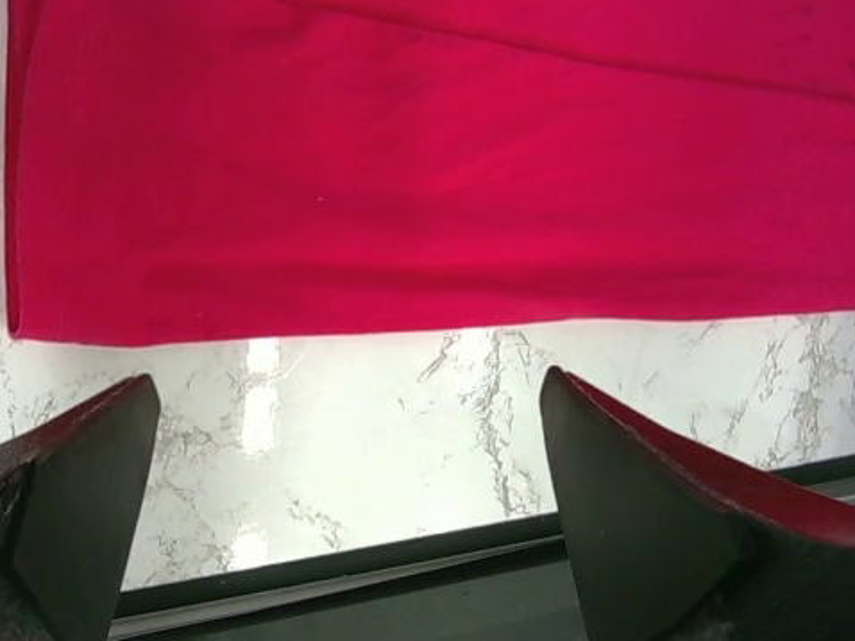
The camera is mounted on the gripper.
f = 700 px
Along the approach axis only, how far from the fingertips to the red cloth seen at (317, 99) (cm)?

15.1

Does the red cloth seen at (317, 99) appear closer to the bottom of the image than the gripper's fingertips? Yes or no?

no

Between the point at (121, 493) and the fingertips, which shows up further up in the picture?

the fingertips

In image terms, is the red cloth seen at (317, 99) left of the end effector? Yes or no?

yes

